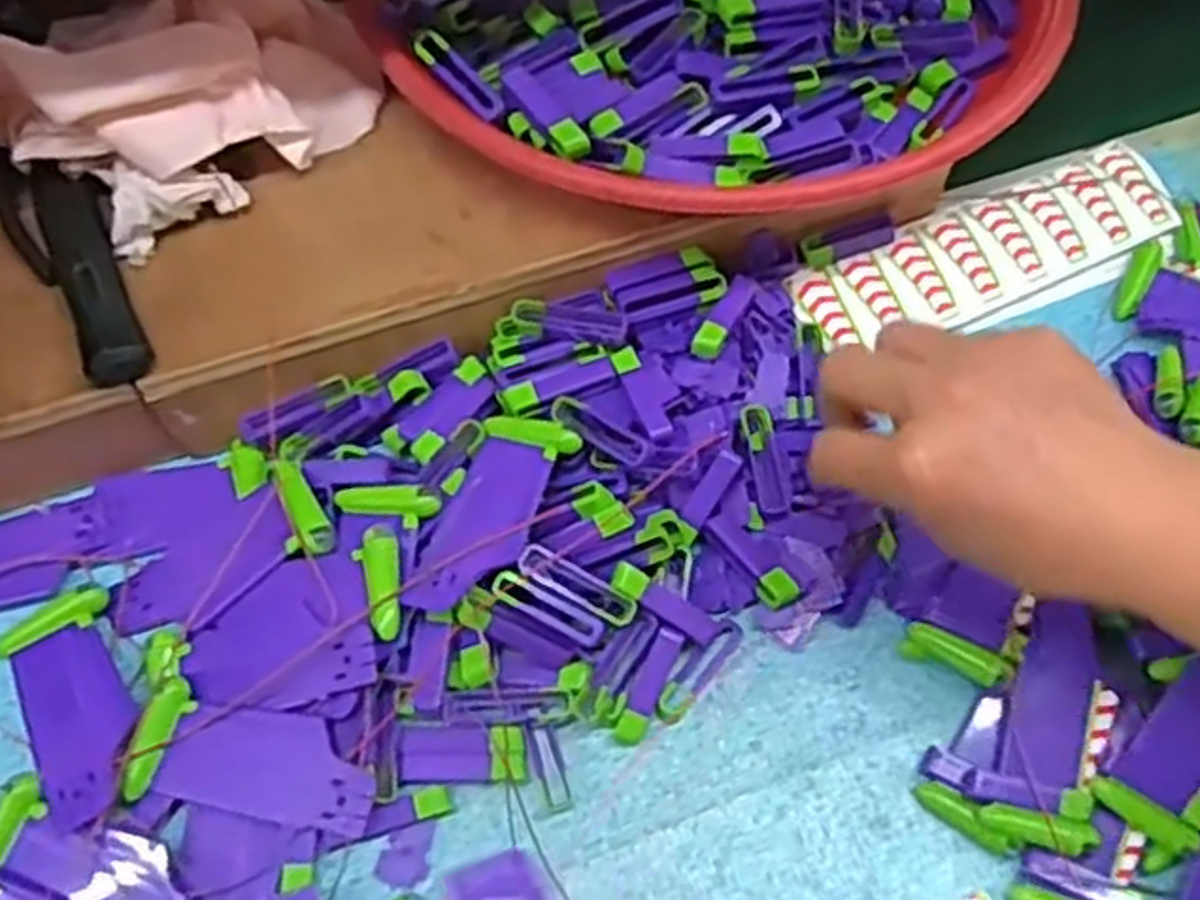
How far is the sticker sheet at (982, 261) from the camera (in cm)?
51.9
